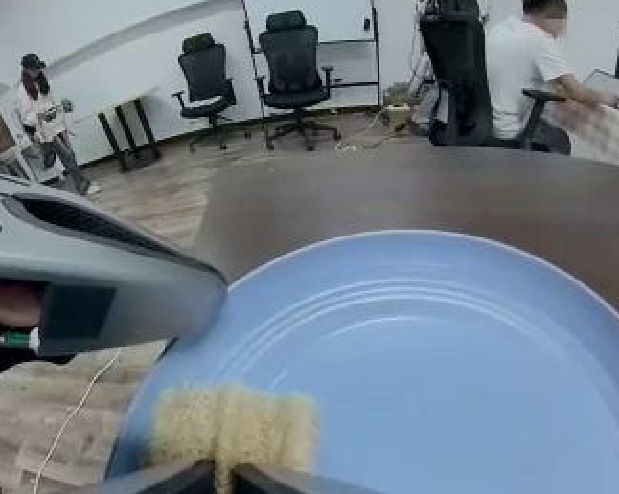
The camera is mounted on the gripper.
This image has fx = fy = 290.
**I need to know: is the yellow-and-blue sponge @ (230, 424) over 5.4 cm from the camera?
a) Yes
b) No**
a

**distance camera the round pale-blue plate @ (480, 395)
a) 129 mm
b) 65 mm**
a

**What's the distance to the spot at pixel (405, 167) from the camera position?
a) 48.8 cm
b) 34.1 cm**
b

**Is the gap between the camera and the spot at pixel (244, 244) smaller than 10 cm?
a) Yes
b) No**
b

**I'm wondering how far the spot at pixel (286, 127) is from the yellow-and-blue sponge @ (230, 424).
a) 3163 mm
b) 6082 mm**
a

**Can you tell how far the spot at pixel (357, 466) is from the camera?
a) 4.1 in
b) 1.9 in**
a

